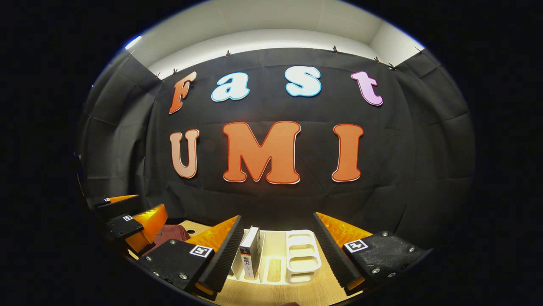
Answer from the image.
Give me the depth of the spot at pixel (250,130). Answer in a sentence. The spot at pixel (250,130) has a depth from the camera of 625 mm.
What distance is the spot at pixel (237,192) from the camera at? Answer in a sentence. Judging by eye, the spot at pixel (237,192) is 658 mm from the camera.
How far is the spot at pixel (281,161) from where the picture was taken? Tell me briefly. The spot at pixel (281,161) sits 607 mm from the camera.
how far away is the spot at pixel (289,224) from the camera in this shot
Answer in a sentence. The spot at pixel (289,224) lies at roughly 662 mm from the camera.
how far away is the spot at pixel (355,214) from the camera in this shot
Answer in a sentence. The distance from the camera to the spot at pixel (355,214) is 607 mm.
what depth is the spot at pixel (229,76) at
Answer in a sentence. The range from the camera to the spot at pixel (229,76) is 665 mm.
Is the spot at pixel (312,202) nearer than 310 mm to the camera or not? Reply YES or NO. NO
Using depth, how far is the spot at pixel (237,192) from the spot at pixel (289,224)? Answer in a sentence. Between the spot at pixel (237,192) and the spot at pixel (289,224), the distance is 347 mm.
